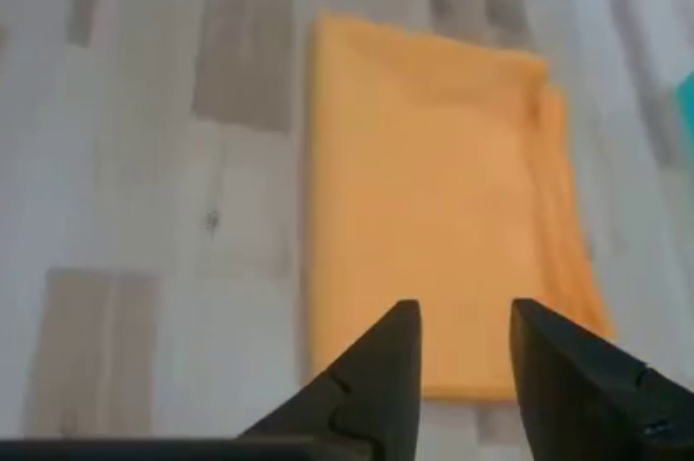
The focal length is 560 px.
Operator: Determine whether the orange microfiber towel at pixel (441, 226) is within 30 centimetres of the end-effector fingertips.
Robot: Yes.
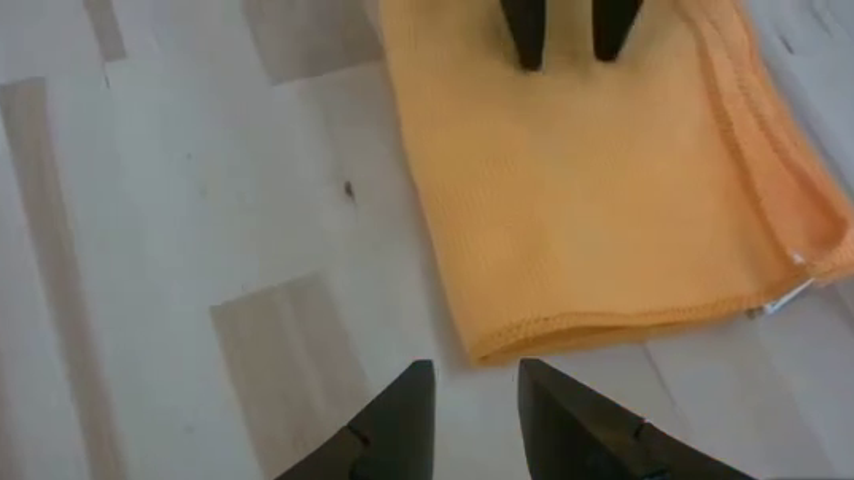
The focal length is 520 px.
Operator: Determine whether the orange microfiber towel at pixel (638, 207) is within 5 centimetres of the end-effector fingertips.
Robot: No.
